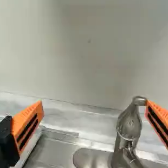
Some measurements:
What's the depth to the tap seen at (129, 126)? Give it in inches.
9.5
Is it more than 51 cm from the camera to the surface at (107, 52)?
no
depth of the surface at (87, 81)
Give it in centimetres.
35.6
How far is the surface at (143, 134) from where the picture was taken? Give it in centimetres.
38.0
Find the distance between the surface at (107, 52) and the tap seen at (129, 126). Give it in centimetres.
16.0
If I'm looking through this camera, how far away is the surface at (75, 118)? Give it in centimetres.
42.4
